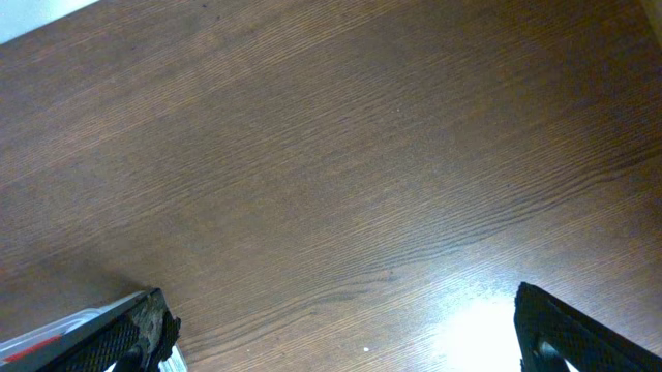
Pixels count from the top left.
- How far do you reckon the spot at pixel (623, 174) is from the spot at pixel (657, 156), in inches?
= 1.6
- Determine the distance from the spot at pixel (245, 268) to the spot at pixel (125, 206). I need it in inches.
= 6.0
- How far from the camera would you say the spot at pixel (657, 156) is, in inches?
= 14.5
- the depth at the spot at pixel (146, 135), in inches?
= 14.7
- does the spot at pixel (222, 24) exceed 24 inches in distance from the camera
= no
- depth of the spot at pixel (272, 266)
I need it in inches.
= 14.6
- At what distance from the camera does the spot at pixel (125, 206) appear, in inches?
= 14.7
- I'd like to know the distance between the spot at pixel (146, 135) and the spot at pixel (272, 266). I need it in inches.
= 8.0
